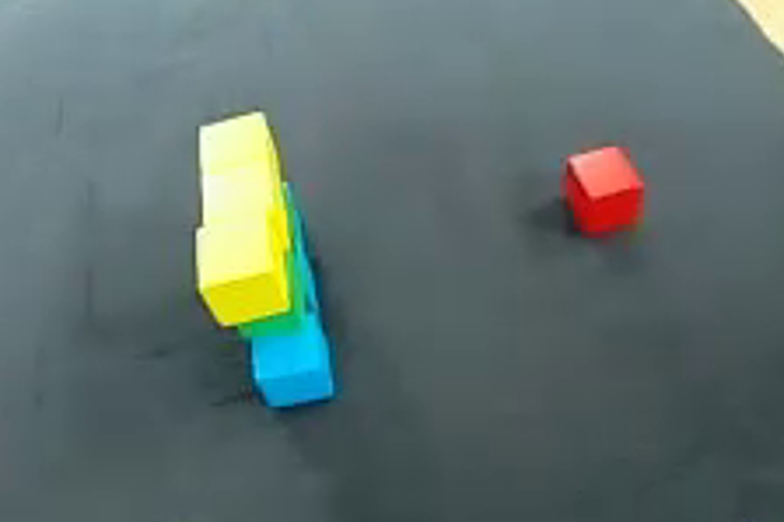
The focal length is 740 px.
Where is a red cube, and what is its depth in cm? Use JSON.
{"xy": [600, 176], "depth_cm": 36.8}
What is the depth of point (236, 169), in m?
0.303
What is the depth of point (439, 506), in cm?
30.8
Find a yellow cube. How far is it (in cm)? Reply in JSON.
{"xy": [243, 275], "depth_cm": 27.1}
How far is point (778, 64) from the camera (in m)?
0.460
